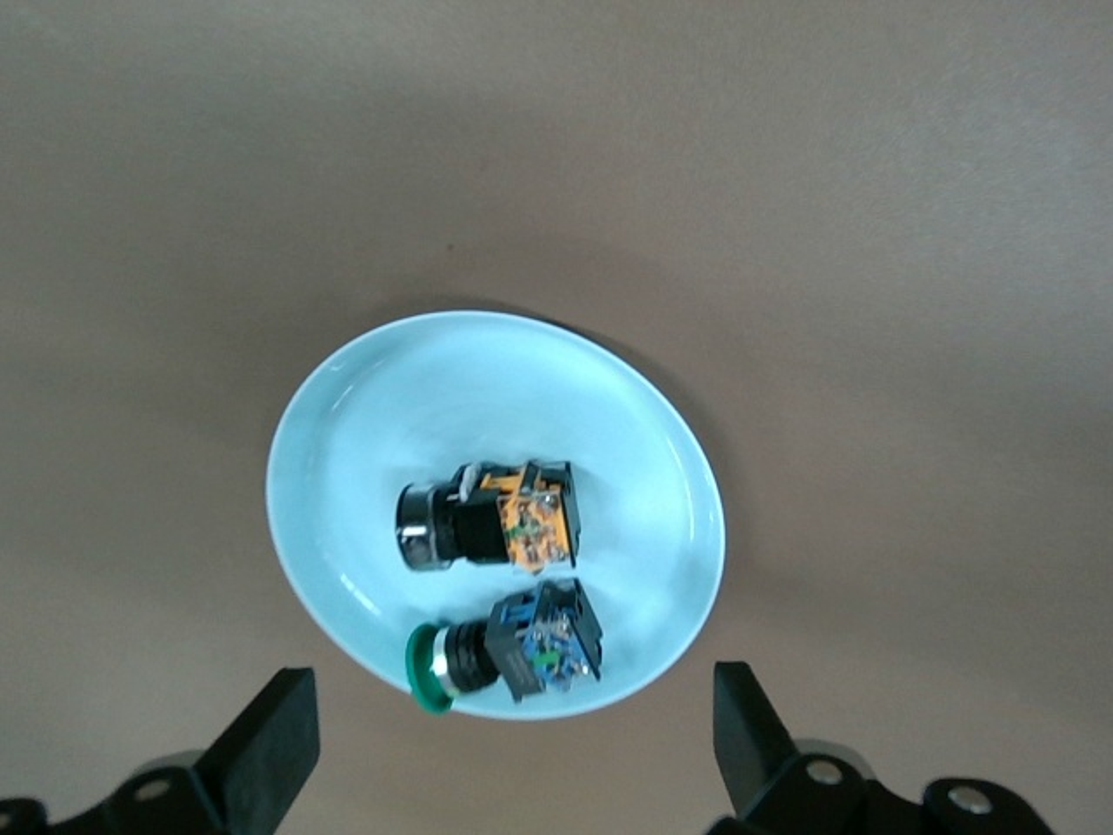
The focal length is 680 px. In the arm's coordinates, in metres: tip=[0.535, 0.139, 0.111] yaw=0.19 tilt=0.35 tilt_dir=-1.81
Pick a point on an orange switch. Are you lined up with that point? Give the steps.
Orange switch: at (513, 517)
Where the gripper would land: (572, 489)
Offset right in the image ≈ -0.020 m
Offset up in the image ≈ -0.008 m
Image right, in the arm's axes = (cos(yaw), sin(yaw)) = (cos(0.19), sin(0.19)) = (0.982, 0.189)
Image up, in the arm's axes = (-sin(yaw), cos(yaw)) = (-0.189, 0.982)
Move = offset right * image right + offset up * image up = -0.020 * (0.982, 0.189) + (-0.008) * (-0.189, 0.982) = (-0.018, -0.012) m
Goal = tip + move = (0.535, 0.139) + (-0.018, -0.012) = (0.517, 0.127) m
Distance to move = sqrt((-0.018)^2 + (-0.012)^2) = 0.022 m
Lined up (within 0.02 m)? 0.022 >= 0.02, so no
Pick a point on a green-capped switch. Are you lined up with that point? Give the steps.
Green-capped switch: at (513, 644)
Where the gripper would land: (572, 489)
Offset right in the image ≈ -0.023 m
Offset up in the image ≈ -0.067 m
Image right, in the arm's axes = (cos(yaw), sin(yaw)) = (cos(0.19), sin(0.19)) = (0.982, 0.189)
Image up, in the arm's axes = (-sin(yaw), cos(yaw)) = (-0.189, 0.982)
Move = offset right * image right + offset up * image up = -0.023 * (0.982, 0.189) + (-0.067) * (-0.189, 0.982) = (-0.010, -0.070) m
Goal = tip + move = (0.535, 0.139) + (-0.010, -0.070) = (0.525, 0.069) m
Distance to move = sqrt((-0.010)^2 + (-0.070)^2) = 0.071 m
Lined up (within 0.02 m)? 0.071 >= 0.02, so no
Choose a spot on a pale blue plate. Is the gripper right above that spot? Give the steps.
Pale blue plate: at (346, 418)
Where the gripper would land: (572, 489)
Offset right in the image ≈ -0.094 m
Offset up in the image ≈ 0.018 m
Image right, in the arm's axes = (cos(yaw), sin(yaw)) = (cos(0.19), sin(0.19)) = (0.982, 0.189)
Image up, in the arm's axes = (-sin(yaw), cos(yaw)) = (-0.189, 0.982)
Move = offset right * image right + offset up * image up = -0.094 * (0.982, 0.189) + 0.018 * (-0.189, 0.982) = (-0.096, 0.000) m
Goal = tip + move = (0.535, 0.139) + (-0.096, 0.000) = (0.439, 0.139) m
Distance to move = sqrt((-0.096)^2 + 0.000^2) = 0.096 m
Lined up (within 0.02 m)? 0.096 >= 0.02, so no
